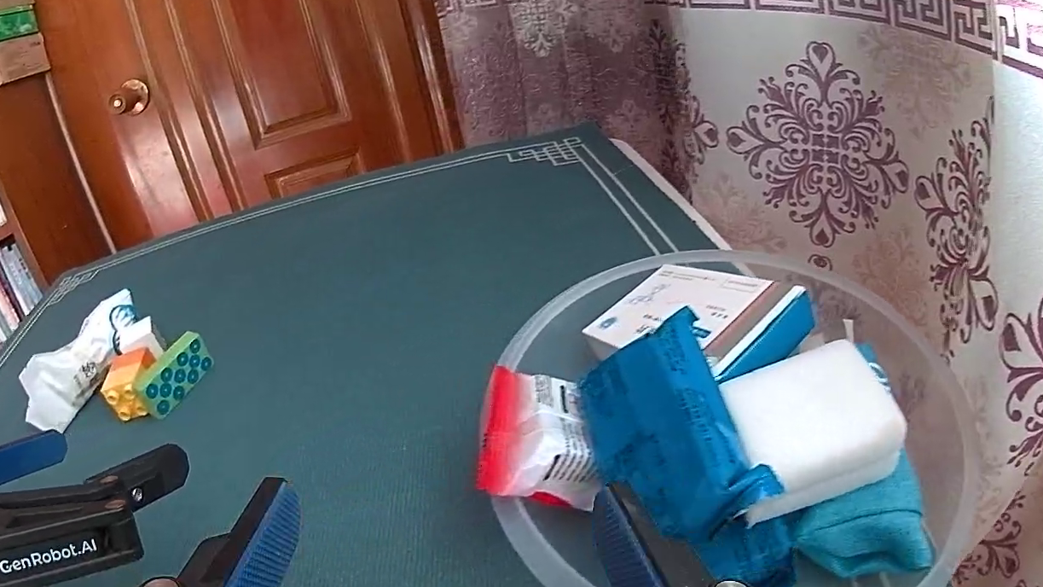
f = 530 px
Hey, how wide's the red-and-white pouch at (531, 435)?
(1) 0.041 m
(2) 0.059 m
1
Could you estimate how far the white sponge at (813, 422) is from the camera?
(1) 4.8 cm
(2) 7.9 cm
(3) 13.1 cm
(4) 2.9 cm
3
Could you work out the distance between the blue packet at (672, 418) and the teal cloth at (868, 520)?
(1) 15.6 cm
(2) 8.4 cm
2
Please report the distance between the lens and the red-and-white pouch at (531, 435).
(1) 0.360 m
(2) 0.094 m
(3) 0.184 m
3
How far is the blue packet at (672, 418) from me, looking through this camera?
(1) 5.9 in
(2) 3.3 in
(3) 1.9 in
1
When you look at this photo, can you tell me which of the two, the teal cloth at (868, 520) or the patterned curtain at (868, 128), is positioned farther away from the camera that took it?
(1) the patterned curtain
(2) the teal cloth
1
